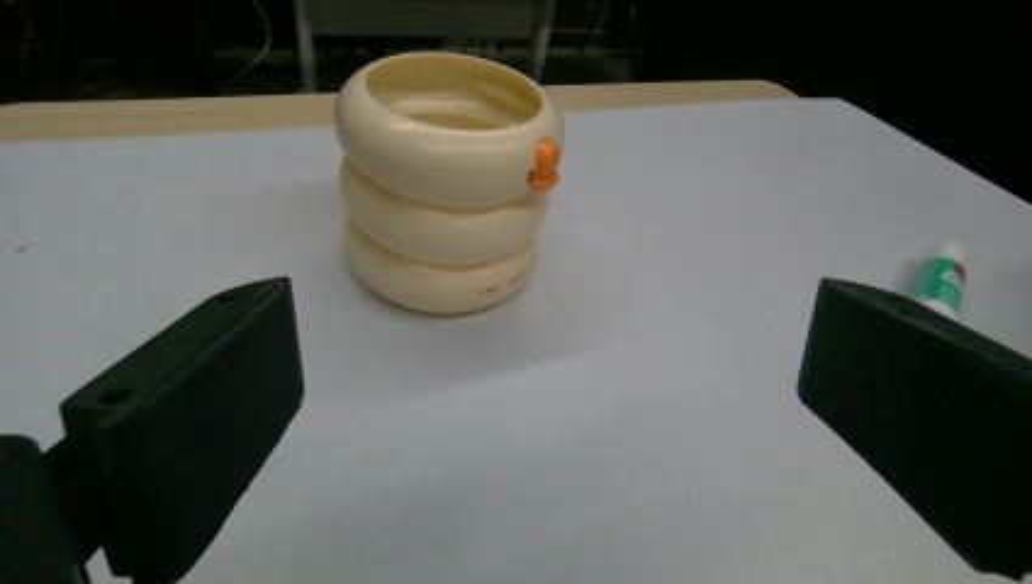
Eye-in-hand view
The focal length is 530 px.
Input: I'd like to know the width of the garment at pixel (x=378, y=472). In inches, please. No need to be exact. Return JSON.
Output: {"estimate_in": null}
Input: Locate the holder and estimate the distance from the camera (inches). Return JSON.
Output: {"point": [446, 183], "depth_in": 8}
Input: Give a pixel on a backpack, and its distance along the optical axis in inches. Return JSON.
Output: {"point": null, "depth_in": null}
